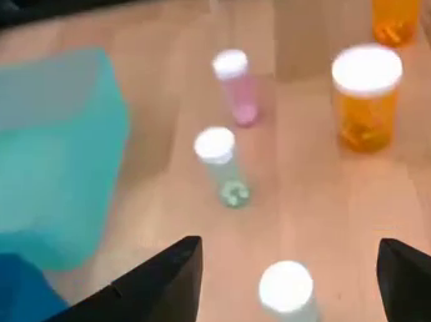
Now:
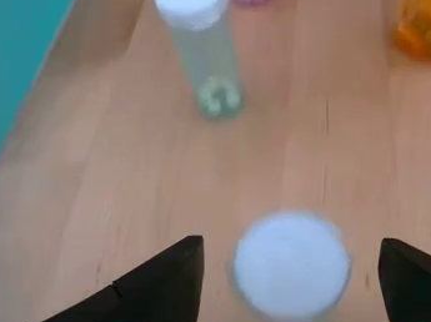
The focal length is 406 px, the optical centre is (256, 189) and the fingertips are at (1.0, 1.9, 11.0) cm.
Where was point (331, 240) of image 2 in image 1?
[312, 275]
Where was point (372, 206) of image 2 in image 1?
[338, 251]
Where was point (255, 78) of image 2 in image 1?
[256, 177]
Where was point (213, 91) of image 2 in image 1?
[230, 190]
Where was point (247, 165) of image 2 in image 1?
[258, 235]
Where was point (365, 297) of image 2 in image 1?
[340, 306]
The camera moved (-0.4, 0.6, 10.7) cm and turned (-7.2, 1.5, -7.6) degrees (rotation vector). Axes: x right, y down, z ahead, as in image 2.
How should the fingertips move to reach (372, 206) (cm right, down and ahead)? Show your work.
In image 1: (338, 251)
Lens distortion: small
With the camera's turn undone = (338, 251) rotated by (7.2, -1.5, 7.6) degrees = (321, 209)
Parallax in x = 321 − 372 = -51 px
Pixels from centre = 321 − 256 = 65 px
Depth = (focal length × move right − pixels from centre × move ahead) ÷ parallax = (406 × (-0.4) − 65 × 10.7) ÷ (-51) = (-162.4 − 695.5) ÷ (-51) = -857.9 ÷ (-51) = 16.8 cm
Right of the camera = (x − centre x) × depth ÷ focal length = (372 − 256) × 16.8 ÷ 406 = 4.8 cm
Down from the camera = (y − centre y) × depth ÷ focal length = (206 − 189) × 16.8 ÷ 406 = 0.7 cm
From the fingertips = (right, down, depth) − fingertips = (4.8, 0.7, 16.8) − (1.0, 1.9, 11.0) = (3.8, -1.2, 5.8) cm
If I closed now, would that point be between the fingertips? no
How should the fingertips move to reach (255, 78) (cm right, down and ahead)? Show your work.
In image 1: (256, 177)
Lens distortion: small
With the camera's turn undone = (256, 177) rotated by (7.2, -1.5, 7.6) degrees = (250, 125)
Parallax in y = 125 − 78 = 47 px
Pixels from centre = 125 − 189 = -64 px
Depth = (focal length × move down − pixels from centre × move ahead) ÷ parallax = (406 × 0.6 − (-64) × 10.7) ÷ 47 = (243.6 − (-684.8)) ÷ 47 = 928.4 ÷ 47 = 19.8 cm
Right of the camera = (x − centre x) × depth ÷ focal length = (255 − 256) × 19.8 ÷ 406 = 0.0 cm
Down from the camera = (y − centre y) × depth ÷ focal length = (78 − 189) × 19.8 ÷ 406 = -5.4 cm
From the fingertips = (right, down, depth) − fingertips = (0.0, -5.4, 19.8) − (1.0, 1.9, 11.0) = (-1.0, -7.3, 8.8) cm
If I closed now, would that point be between the fingertips? no
